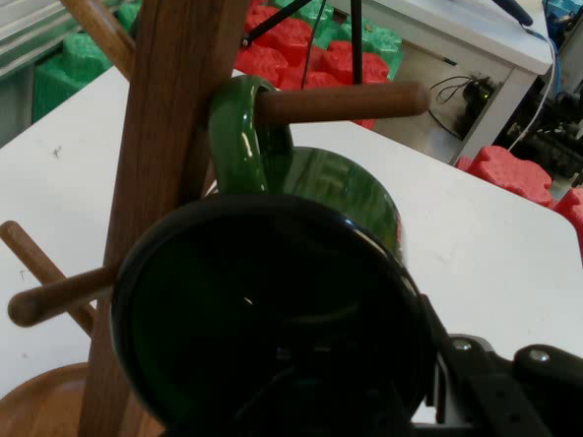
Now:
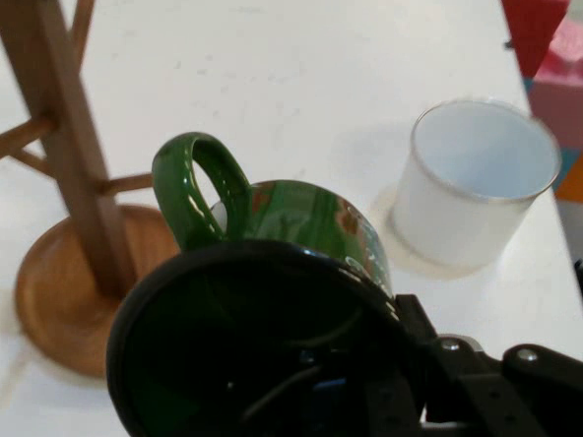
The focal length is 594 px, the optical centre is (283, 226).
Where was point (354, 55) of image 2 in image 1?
[430, 274]
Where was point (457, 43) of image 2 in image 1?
[538, 299]
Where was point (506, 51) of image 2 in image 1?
out of view
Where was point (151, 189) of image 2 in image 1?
hidden
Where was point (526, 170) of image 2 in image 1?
out of view
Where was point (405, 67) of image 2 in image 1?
[482, 306]
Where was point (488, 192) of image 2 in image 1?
out of view
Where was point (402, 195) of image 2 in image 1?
out of view
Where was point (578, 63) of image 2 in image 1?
out of view
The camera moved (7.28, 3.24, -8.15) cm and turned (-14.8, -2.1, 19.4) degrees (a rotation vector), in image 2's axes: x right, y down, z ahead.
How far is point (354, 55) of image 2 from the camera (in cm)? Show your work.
Match in image 1: (430, 274)
Lens distortion: small
With the camera's turn undone = (430, 274) rotated by (14.8, 2.1, -19.4) degrees = (438, 64)
Disparity in x = 438 − 354 = 84 px
Pixels from centre = 438 − 283 = 155 px
Depth = (focal length × move right − pixels from centre × move ahead) / disparity = (594 × 7.28 − 155 × (-8.15)) / 84 = (4324.32 − (-1263.25)) / 84 = 5587.57 / 84 = 66.5 cm
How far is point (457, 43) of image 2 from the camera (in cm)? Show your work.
Match in image 1: (538, 299)
Lens distortion: small
With the camera's turn undone = (538, 299) rotated by (14.8, 2.1, -19.4) degrees = (553, 51)
Disparity in x = 553 − 457 = 96 px
Pixels from centre = 553 − 283 = 270 px
Depth = (focal length × move right − pixels from centre × move ahead) / disparity = (594 × 7.28 − 270 × (-8.15)) / 96 = (4324.32 − (-2200.5)) / 96 = 6524.82 / 96 = 68.0 cm
